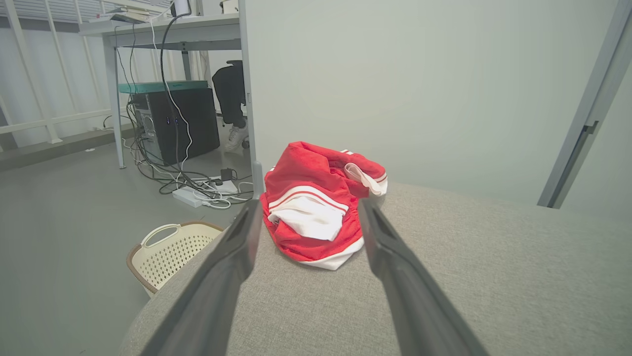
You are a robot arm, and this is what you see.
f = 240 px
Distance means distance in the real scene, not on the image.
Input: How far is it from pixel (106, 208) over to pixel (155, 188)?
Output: 25.5 centimeters
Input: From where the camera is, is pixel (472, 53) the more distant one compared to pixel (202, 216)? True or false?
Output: false
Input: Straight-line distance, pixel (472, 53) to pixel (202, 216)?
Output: 115.1 centimeters
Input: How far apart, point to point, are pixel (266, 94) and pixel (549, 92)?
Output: 82.8 centimeters
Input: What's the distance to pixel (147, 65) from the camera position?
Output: 227.5 centimeters
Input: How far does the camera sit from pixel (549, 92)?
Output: 58.3 centimeters
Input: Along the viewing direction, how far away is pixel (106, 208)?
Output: 116.8 centimeters
